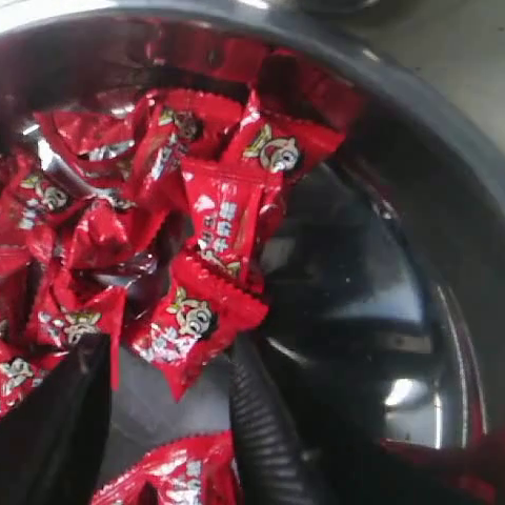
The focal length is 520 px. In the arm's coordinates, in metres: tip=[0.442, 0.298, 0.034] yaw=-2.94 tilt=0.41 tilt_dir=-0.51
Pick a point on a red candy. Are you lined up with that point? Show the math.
Red candy: pixel (197, 320)
Where the gripper would land: (196, 342)
Error right in the picture ≈ 0.000 m
Error up in the picture ≈ 0.006 m
Picture right, in the arm's axes = (cos(yaw), sin(yaw)) = (cos(-2.94), sin(-2.94)) = (-0.980, -0.200)
Picture up, in the arm's axes = (-sin(yaw), cos(yaw)) = (0.200, -0.980)
Move = error right × picture right + error up × picture up = 0.000 × (-0.980, -0.200) + 0.006 × (0.200, -0.980) = (0.001, -0.006) m
New position = tip + move = (0.442, 0.298) + (0.001, -0.006) = (0.443, 0.292) m
Length of the move = √(0.001² + (-0.006)²) = 0.006 m
Lined up (within 0.02 m)? 0.006 < 0.02, so yes
